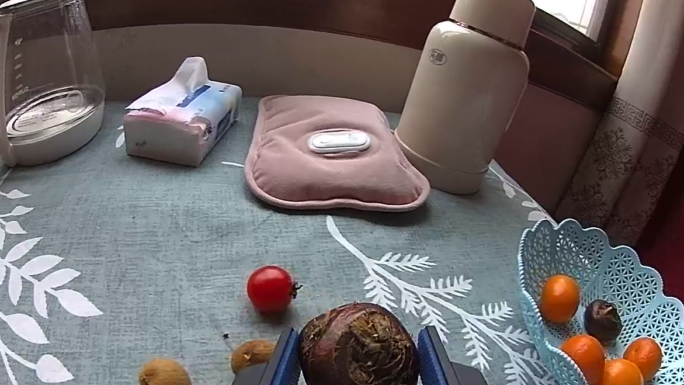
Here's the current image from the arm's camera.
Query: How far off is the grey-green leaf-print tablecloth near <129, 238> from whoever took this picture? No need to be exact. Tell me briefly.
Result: 9 in from the camera.
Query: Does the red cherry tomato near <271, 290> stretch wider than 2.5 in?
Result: No.
